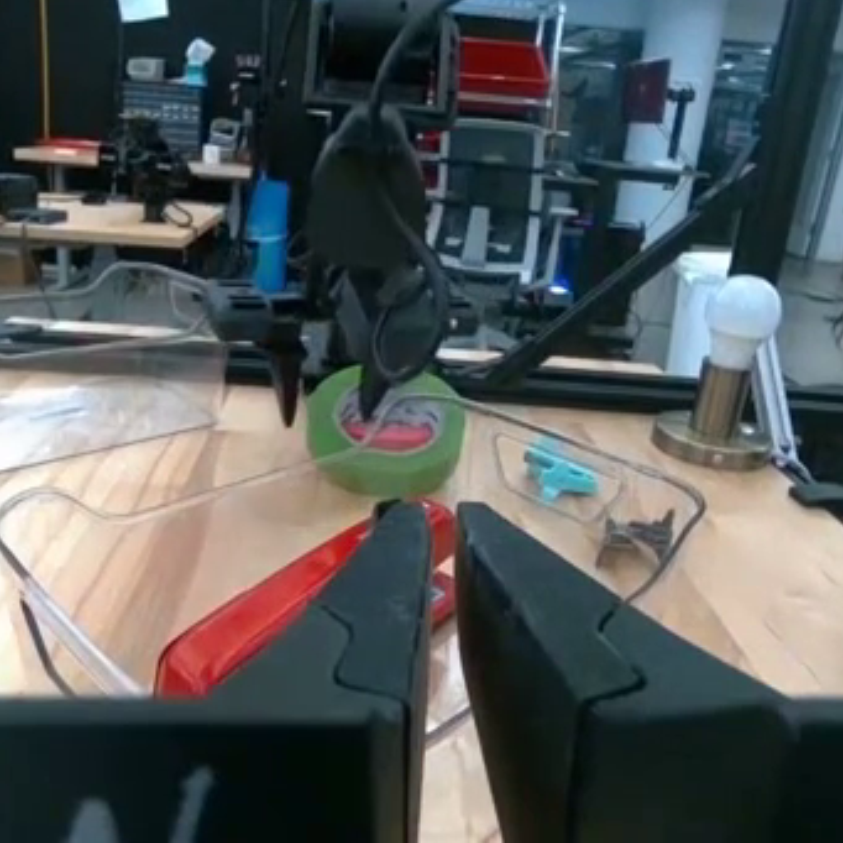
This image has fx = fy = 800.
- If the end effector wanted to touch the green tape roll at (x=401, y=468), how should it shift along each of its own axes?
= right: 0.8 cm; down: 17.0 cm; forward: 39.9 cm
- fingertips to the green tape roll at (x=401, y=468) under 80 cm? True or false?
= true
